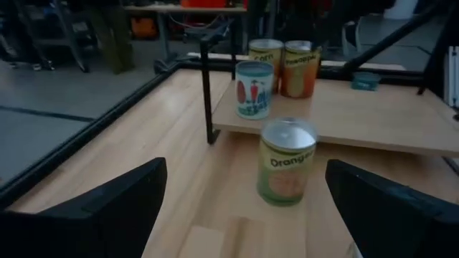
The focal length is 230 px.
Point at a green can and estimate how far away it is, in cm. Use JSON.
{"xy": [287, 161], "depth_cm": 26.3}
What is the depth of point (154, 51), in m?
3.979
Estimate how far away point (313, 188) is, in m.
0.335
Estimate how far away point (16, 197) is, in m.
0.319
